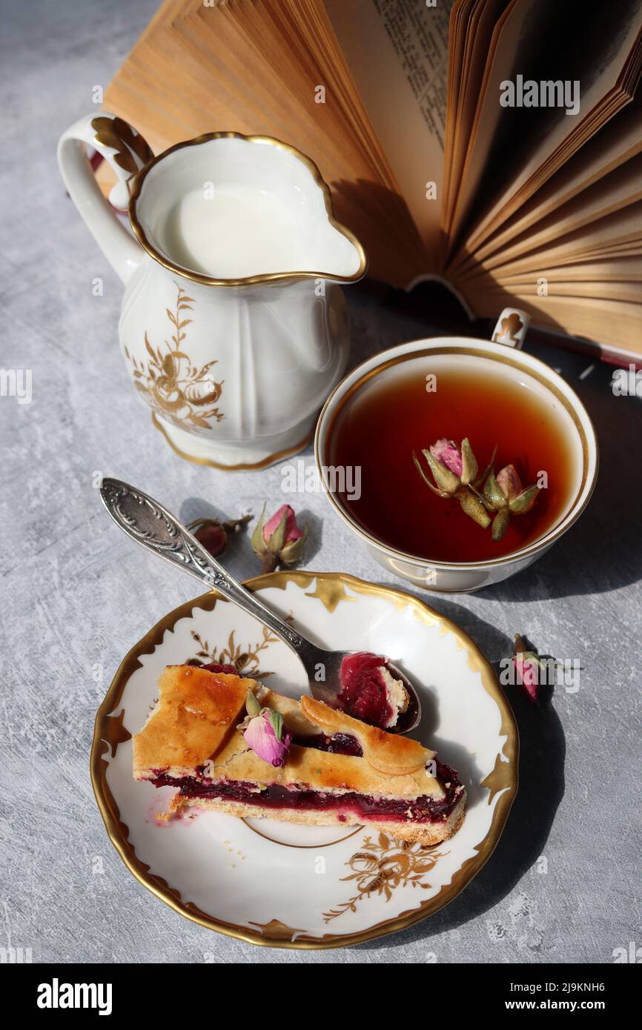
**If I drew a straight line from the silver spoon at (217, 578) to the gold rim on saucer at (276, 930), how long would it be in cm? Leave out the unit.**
12.0

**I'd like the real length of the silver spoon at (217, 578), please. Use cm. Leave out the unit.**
13.5

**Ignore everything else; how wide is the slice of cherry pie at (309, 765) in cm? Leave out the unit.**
3.9

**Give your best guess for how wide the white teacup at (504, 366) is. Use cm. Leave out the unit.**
9.5

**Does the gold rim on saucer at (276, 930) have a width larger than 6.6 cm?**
yes

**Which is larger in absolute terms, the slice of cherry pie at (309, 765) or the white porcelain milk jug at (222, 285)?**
white porcelain milk jug

